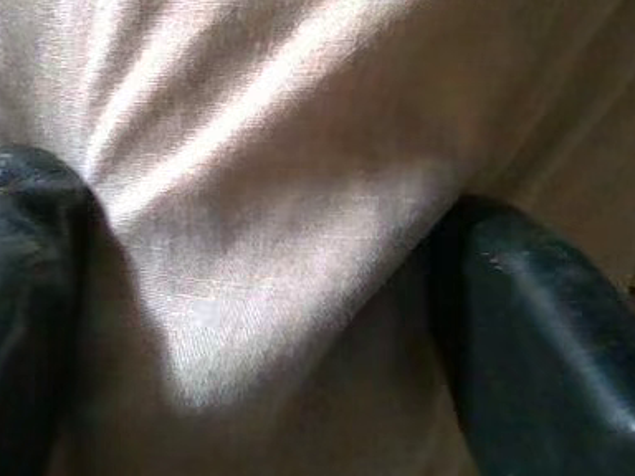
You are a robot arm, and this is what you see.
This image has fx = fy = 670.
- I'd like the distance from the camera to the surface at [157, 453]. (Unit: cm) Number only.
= 8.3
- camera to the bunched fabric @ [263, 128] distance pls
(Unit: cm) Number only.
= 7.4
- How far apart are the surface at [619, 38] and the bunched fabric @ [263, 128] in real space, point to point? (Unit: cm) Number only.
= 6.2
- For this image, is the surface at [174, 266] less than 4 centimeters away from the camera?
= no
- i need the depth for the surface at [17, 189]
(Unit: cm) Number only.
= 7.9
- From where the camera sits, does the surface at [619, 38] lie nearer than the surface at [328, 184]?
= no
